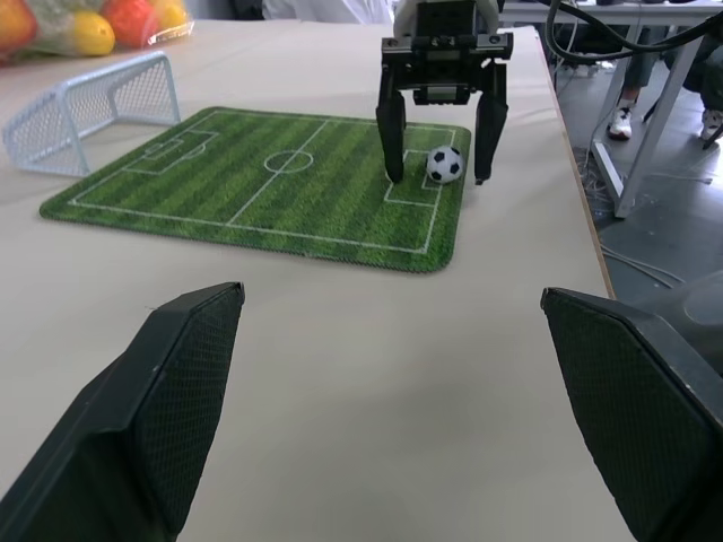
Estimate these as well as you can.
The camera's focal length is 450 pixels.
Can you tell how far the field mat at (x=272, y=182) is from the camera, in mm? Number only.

273

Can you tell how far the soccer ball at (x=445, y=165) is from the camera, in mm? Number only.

262

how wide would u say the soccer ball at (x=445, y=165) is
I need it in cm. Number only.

2.2

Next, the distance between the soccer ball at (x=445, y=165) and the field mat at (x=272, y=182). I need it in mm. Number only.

104

